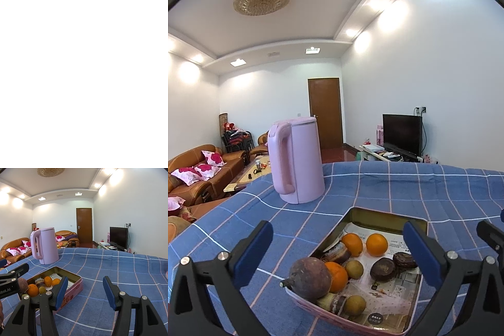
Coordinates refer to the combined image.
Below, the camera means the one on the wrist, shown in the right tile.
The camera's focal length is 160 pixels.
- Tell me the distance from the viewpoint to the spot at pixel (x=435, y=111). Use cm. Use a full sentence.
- The depth at the spot at pixel (x=435, y=111) is 133 cm.
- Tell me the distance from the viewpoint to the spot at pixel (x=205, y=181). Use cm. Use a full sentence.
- The depth at the spot at pixel (x=205, y=181) is 149 cm.
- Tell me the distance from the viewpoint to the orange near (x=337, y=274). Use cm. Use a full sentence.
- The depth at the orange near (x=337, y=274) is 17 cm.
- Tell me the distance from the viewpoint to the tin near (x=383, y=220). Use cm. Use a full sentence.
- The depth at the tin near (x=383, y=220) is 27 cm.
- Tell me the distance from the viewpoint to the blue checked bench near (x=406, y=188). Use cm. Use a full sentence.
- The depth at the blue checked bench near (x=406, y=188) is 41 cm.
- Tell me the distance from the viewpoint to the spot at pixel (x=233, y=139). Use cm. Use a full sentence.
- The depth at the spot at pixel (x=233, y=139) is 323 cm.
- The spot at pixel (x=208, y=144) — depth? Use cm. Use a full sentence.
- The picture puts the spot at pixel (x=208, y=144) at a depth of 246 cm.
